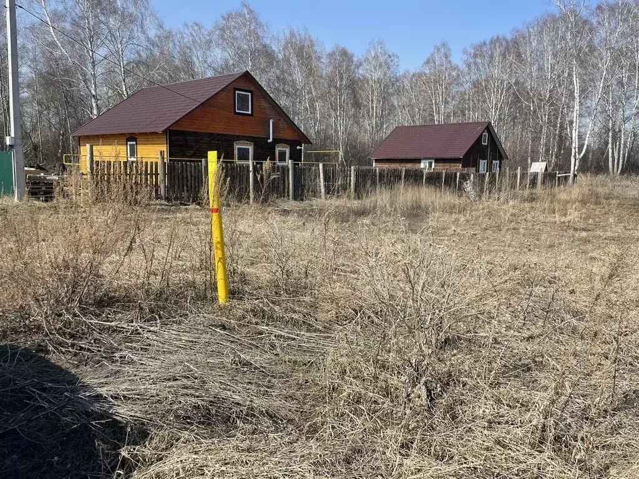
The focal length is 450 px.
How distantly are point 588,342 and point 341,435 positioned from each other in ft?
6.50

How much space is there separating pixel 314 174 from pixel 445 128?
20.6 metres

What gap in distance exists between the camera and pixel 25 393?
8.92ft

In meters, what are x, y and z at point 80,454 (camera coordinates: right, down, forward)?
(-1.19, 1.07, 2.23)

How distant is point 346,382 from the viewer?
2678mm

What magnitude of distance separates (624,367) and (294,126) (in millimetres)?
21775

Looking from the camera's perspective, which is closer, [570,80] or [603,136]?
[570,80]

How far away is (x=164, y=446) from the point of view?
2.23 m

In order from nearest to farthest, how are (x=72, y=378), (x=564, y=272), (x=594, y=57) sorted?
(x=72, y=378) < (x=564, y=272) < (x=594, y=57)

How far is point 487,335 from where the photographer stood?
9.05 feet

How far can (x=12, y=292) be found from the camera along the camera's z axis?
3.67 m

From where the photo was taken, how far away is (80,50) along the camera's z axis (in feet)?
96.5

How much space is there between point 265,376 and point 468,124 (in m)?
32.9

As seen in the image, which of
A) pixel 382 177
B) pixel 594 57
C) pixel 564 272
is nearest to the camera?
pixel 564 272

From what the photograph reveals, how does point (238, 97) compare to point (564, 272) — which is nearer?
point (564, 272)

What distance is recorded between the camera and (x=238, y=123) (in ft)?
70.1

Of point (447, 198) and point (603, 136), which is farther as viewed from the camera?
point (603, 136)

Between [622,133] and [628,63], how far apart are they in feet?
16.2

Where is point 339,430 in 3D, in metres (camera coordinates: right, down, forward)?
(0.10, 0.98, 2.30)

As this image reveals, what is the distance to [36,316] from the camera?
3453 mm

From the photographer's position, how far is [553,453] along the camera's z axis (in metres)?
2.09

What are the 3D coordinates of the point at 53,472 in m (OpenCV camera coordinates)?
(-1.25, 1.09, 2.11)

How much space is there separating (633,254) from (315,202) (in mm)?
9465
